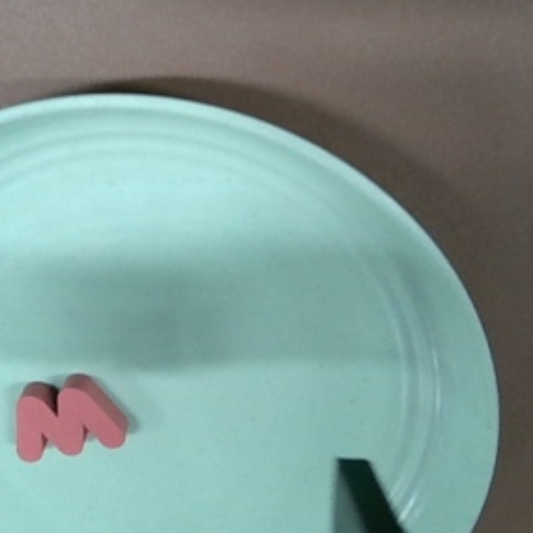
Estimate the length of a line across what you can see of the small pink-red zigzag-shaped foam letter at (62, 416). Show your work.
True size ~ 3.2 cm
Edges: (17, 424), (116, 407)
Size in pixels = sqrt((116 - 17)**2 + (424 - 407)**2) = 100 px
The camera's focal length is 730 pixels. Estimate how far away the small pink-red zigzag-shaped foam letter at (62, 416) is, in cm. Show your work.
Distance from the camera = focal length * true size / size in pixels = 730 * 3.2 / 100 = 23.4 cm
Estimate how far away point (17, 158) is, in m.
0.20
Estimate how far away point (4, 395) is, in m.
0.23
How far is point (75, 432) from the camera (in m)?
0.22
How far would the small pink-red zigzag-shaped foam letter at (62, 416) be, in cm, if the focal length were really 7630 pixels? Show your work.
Distance from the camera = focal length * true size / size in pixels = 7630 * 3.2 / 100 = 244.2 cm
